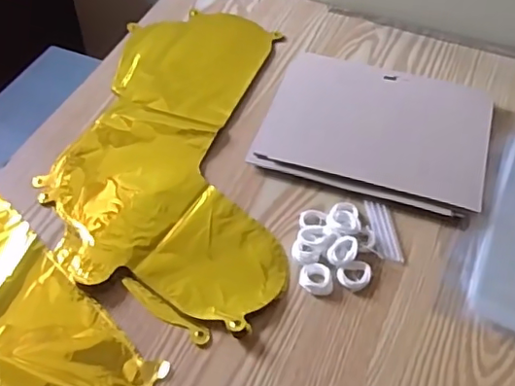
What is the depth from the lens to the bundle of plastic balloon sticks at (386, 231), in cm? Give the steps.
Opposite edges: (374, 201), (391, 261)
Actual size parallel to the image plane ~ 5.6 cm
Size in the image = sqrt((391 - 374)**2 + (261 - 201)**2) = 62 px
Focal length ~ 570 px
Depth = focal length * actual size / size in the image = 570 * 5.6 / 62 = 51.5 cm
